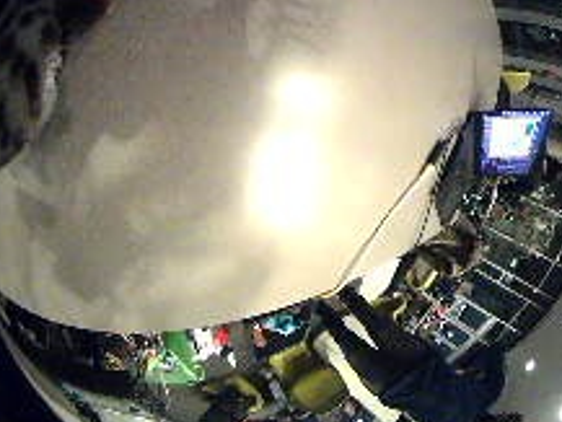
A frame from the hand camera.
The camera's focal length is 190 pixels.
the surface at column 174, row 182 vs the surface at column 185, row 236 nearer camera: surface at column 174, row 182
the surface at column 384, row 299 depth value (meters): 2.34
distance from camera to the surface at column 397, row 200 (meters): 0.27
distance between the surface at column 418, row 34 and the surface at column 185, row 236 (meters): 0.34
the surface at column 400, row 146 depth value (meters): 0.21
